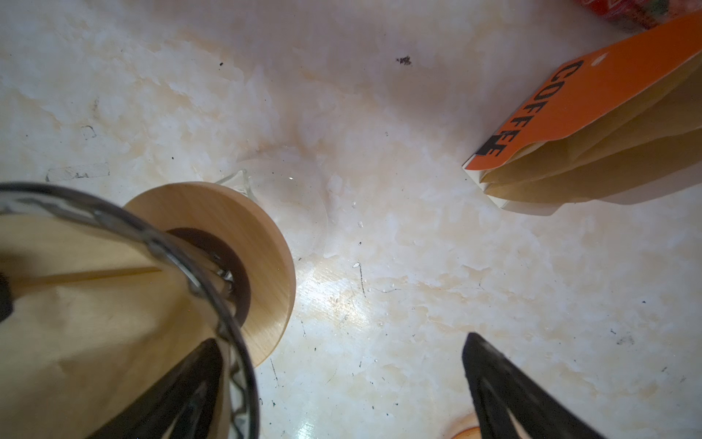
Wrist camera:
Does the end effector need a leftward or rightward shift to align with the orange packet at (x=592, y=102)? right
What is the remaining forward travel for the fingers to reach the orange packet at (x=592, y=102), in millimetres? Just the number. 89
